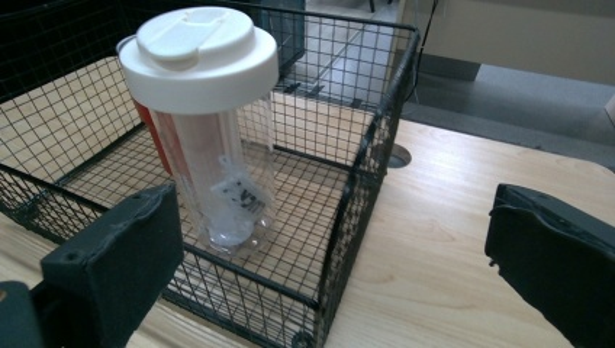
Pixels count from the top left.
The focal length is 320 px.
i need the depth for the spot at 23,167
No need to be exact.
~36 centimetres
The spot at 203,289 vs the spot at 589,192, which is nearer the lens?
the spot at 203,289
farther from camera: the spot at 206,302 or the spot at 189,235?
the spot at 189,235
